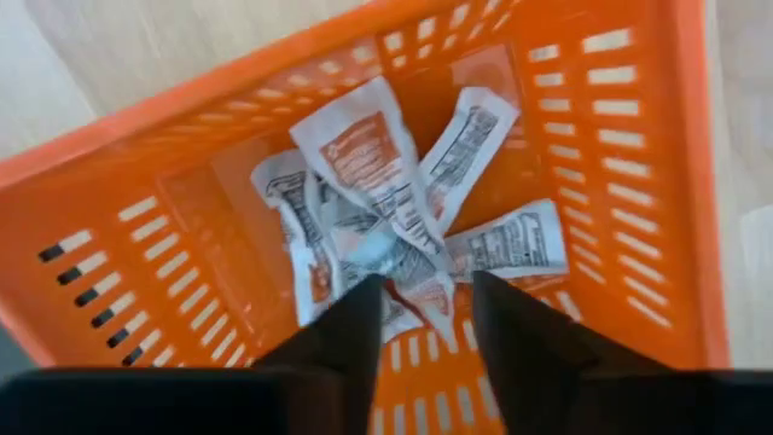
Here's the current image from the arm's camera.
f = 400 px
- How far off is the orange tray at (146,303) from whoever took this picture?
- Approximately 119 mm.
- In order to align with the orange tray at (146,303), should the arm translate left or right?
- Left, as far as I can tell.
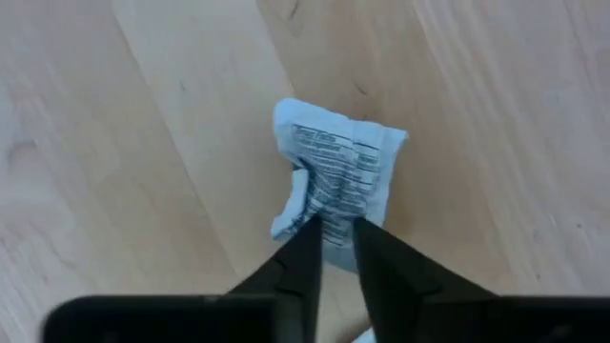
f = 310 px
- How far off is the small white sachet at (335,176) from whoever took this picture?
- Approximately 96 mm.
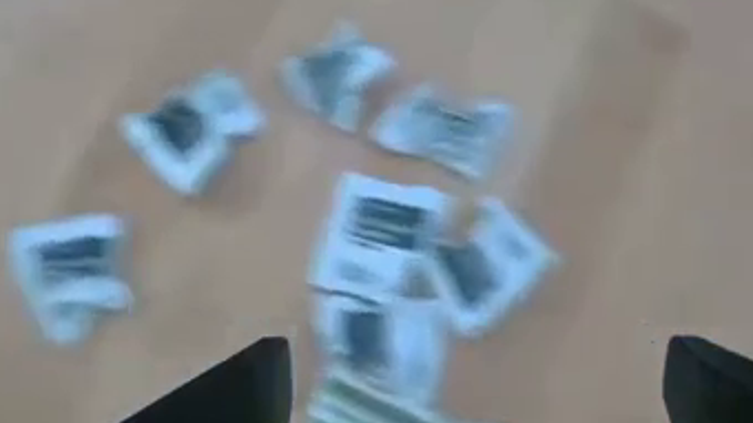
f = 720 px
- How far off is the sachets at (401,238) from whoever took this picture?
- Approximately 323 mm.
